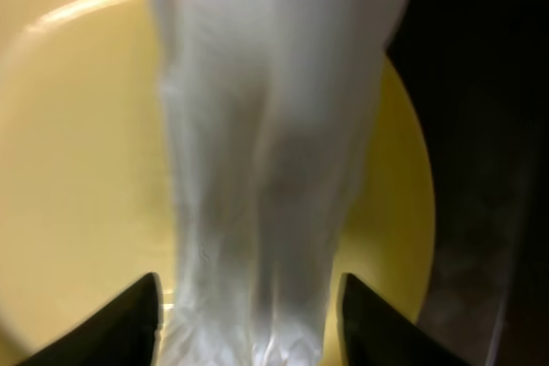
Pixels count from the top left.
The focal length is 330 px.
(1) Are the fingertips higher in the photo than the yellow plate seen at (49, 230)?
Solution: no
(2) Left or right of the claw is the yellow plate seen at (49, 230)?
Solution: left
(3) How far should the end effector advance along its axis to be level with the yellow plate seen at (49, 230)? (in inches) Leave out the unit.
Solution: 1.6
